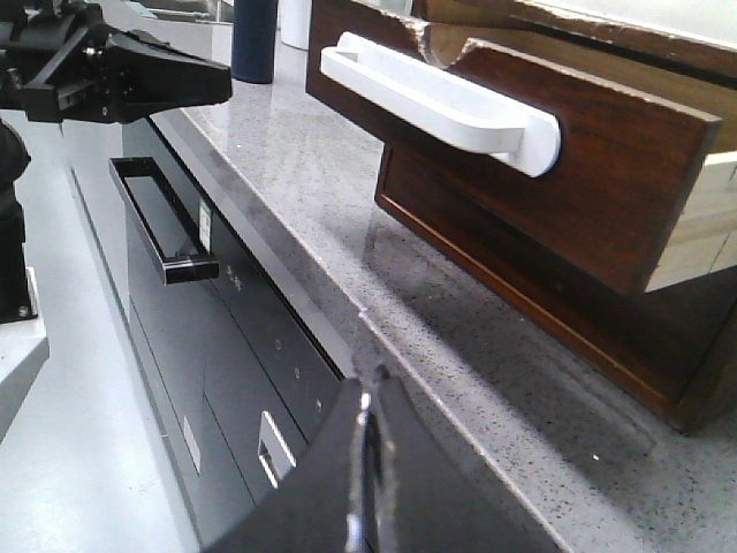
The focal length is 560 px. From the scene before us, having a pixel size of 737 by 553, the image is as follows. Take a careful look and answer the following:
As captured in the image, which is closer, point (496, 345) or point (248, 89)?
point (496, 345)

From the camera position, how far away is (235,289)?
0.688 meters

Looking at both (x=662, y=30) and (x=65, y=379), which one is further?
(x=65, y=379)

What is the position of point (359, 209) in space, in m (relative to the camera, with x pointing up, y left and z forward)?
(0.055, 0.013, 0.562)

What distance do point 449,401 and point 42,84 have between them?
11.35 inches

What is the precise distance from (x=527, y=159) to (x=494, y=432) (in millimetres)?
155

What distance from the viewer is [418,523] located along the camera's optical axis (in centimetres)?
6.7

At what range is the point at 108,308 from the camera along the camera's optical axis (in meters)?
1.783

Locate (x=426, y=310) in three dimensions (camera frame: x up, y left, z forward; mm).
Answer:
(-34, -40, 420)

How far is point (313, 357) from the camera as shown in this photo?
49.9cm

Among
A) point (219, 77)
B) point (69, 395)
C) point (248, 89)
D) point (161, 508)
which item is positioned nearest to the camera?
point (219, 77)

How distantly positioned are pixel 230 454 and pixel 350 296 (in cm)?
48.2

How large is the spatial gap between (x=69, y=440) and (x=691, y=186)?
1464mm

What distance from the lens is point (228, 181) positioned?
2.011 ft

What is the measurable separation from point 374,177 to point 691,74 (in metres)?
0.371

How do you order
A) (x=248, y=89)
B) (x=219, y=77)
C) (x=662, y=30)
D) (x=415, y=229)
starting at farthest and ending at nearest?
(x=248, y=89)
(x=415, y=229)
(x=219, y=77)
(x=662, y=30)

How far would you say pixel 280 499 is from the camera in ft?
0.237

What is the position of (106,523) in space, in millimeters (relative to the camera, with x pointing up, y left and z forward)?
(-533, 549, 1172)

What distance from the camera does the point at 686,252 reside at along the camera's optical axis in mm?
235

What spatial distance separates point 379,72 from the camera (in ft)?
1.185

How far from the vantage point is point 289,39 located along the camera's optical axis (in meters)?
1.204

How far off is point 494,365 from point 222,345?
0.480 m

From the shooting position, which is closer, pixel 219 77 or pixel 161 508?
pixel 219 77
